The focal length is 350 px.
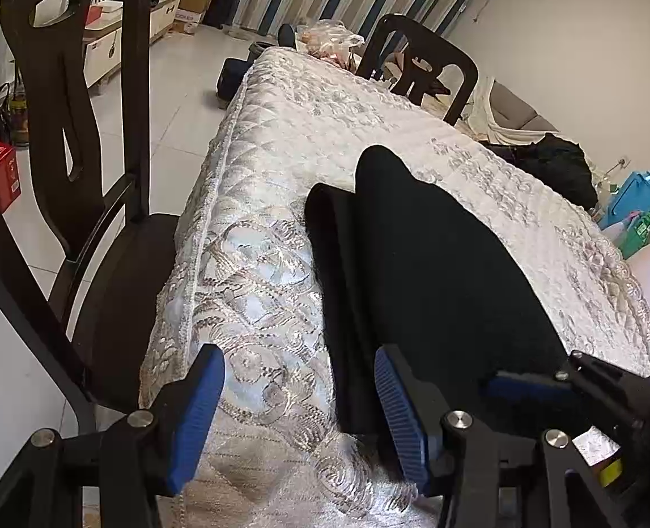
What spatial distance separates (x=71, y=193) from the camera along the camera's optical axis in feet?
1.093

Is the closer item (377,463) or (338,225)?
(377,463)

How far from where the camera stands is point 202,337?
15.3cm

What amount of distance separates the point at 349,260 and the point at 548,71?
3269mm

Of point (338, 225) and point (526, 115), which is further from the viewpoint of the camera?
point (526, 115)

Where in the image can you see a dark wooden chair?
(18, 142)

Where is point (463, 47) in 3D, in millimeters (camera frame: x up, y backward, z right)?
(2498, -3282, 1671)

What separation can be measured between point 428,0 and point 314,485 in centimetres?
472.6

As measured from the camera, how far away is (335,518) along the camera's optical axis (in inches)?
4.76

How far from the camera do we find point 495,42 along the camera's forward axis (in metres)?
2.838

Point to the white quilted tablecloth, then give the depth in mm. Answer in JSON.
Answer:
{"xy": [263, 278], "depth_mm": 190}

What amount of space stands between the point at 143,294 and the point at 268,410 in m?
0.439

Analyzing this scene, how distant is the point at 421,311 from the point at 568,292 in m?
0.392

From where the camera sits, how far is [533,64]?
7.821 ft

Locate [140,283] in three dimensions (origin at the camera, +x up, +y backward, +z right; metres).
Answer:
(-0.032, -0.507, -0.294)

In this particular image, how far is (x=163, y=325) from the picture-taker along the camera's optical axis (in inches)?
6.63

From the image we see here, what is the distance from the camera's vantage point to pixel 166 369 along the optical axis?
14.7 cm

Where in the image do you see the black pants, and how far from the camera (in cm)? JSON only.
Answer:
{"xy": [421, 278], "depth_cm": 22.2}

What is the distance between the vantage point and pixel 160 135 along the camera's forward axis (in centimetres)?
143.7

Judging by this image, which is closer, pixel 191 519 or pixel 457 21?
pixel 191 519
